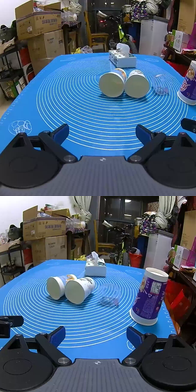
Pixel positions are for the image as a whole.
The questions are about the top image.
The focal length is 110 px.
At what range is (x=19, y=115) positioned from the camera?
0.252m

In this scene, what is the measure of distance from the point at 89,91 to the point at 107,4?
3.201m

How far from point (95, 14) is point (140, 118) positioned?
313.0 centimetres

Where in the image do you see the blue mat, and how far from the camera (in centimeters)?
(72, 105), 28.3 centimeters

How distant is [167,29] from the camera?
1.008 meters

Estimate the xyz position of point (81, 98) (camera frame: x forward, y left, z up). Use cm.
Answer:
(30.5, 4.3, -0.2)

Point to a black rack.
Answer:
(8, 71)

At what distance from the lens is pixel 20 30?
715mm

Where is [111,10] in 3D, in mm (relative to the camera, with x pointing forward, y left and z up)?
(2338, -317, 2360)

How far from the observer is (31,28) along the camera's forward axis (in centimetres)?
70.0

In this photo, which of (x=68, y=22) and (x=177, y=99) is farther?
(x=68, y=22)

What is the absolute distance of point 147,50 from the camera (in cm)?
149.4

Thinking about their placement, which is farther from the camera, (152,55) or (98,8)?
(98,8)

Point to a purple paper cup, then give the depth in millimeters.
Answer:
[192, 82], 232 millimeters

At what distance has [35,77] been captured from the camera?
431mm

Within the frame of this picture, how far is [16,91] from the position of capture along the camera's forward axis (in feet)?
3.055

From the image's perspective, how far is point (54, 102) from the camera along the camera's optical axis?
0.965ft

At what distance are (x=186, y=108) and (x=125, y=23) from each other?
3.185ft

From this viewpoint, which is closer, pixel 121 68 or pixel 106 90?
pixel 106 90

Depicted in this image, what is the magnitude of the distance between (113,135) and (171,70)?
0.464m

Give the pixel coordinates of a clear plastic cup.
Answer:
[161,84]

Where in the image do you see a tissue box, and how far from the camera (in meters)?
(122, 58), 0.434 meters
